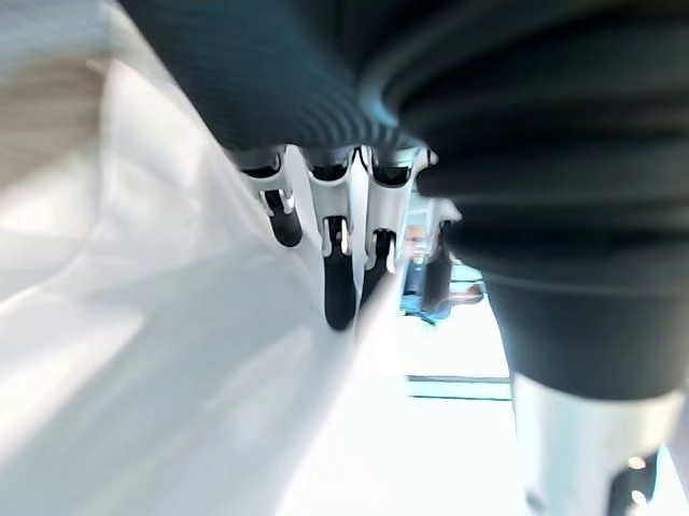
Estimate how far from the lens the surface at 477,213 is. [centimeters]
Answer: 7.4 cm
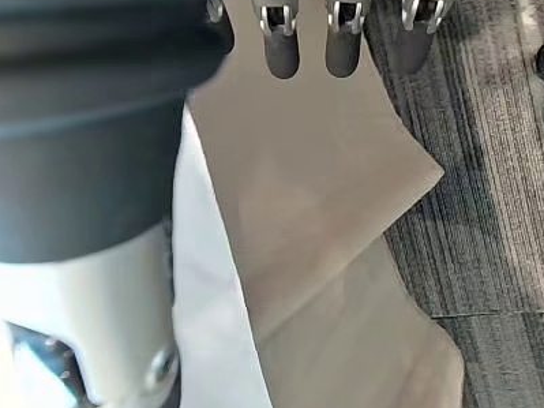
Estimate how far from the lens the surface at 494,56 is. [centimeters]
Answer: 51.2 cm
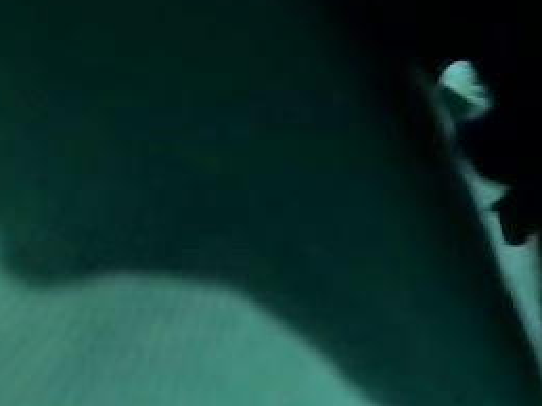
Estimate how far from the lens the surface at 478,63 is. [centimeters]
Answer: 7.6 cm
